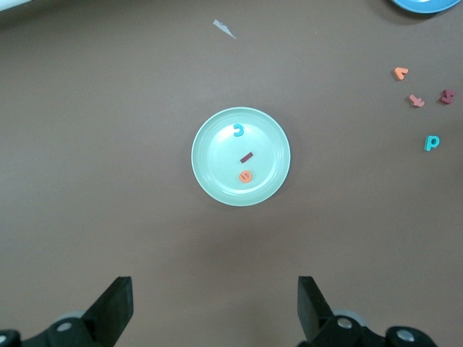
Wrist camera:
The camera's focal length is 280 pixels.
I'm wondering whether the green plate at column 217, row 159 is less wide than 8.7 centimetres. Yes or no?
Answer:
no
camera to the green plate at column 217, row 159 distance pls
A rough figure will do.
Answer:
about 58 centimetres
